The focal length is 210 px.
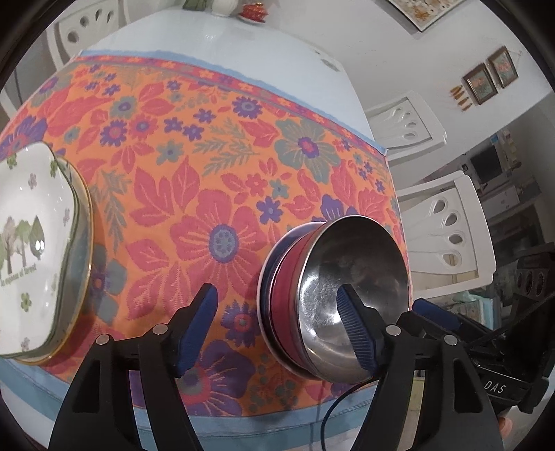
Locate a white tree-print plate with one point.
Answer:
(31, 243)

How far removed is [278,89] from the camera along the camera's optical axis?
34.9cm

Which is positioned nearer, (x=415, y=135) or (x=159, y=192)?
(x=159, y=192)

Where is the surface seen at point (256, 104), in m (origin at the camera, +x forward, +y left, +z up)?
(0.296, 0.030, 0.202)

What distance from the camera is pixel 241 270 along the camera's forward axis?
0.655ft

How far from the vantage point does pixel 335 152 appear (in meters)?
0.34

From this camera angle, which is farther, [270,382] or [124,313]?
[270,382]

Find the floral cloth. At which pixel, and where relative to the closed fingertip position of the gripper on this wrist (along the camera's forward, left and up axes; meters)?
(207, 166), offset (0.089, 0.074, 0.107)

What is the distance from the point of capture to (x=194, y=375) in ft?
0.47

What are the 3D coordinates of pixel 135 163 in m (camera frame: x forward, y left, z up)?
(0.181, 0.147, 0.072)

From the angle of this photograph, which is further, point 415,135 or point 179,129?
point 415,135

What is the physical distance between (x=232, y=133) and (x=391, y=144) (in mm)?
676

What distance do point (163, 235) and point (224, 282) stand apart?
0.07 meters

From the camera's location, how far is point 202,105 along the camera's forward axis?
0.25 meters

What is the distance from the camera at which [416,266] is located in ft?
1.72

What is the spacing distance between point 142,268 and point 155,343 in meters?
0.12

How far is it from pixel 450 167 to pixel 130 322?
3.98 meters

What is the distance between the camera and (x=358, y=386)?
19.8cm

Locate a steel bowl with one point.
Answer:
(362, 261)

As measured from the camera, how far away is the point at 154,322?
14.5 centimetres
